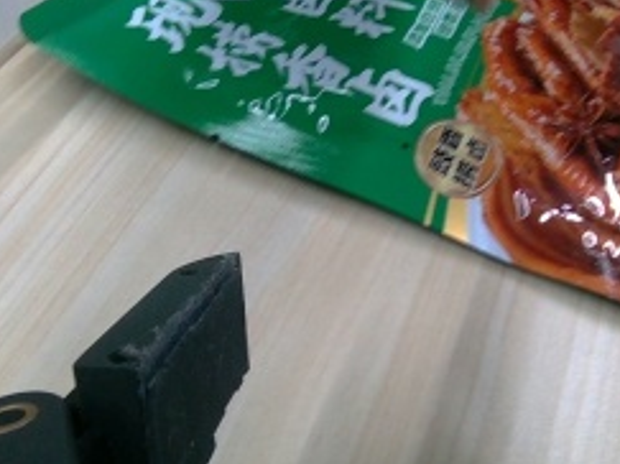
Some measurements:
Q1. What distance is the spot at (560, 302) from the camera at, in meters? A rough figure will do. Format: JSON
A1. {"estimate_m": 0.15}

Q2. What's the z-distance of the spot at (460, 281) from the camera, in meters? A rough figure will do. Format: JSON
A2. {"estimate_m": 0.15}

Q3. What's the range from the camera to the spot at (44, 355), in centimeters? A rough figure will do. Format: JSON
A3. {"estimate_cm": 15}

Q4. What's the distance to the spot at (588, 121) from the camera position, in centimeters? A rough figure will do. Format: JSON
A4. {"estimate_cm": 17}

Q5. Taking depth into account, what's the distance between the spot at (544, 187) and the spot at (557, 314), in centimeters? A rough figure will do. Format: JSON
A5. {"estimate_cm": 4}

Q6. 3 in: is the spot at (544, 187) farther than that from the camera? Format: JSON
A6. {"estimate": true}

